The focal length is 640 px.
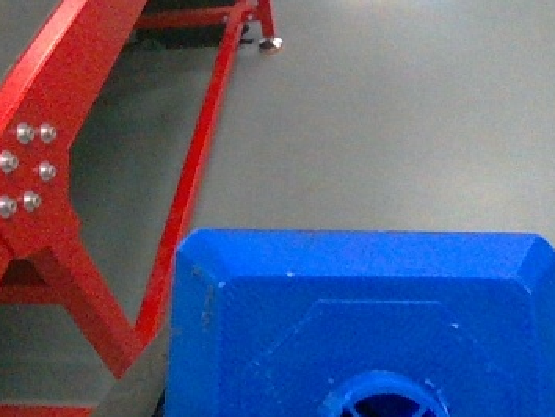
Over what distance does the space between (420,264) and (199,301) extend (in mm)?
24

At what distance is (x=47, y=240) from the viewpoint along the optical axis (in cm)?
64.0

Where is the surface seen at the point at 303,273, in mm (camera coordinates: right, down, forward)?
(3, 7, 67)

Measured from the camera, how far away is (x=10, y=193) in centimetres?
57.9

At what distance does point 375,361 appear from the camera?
2.62 inches

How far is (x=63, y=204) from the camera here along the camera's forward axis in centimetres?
66.5

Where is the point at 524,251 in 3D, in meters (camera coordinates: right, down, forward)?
(0.027, 0.005, 0.070)

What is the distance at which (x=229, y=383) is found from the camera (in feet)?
0.214

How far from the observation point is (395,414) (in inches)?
2.57

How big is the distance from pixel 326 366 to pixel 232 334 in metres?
0.010

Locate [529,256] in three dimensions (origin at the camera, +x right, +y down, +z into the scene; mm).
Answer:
(28, 5, 69)

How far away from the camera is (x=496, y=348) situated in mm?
66

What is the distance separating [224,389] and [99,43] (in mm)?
784

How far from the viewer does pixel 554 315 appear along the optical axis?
68 millimetres

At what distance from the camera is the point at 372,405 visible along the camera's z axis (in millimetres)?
65
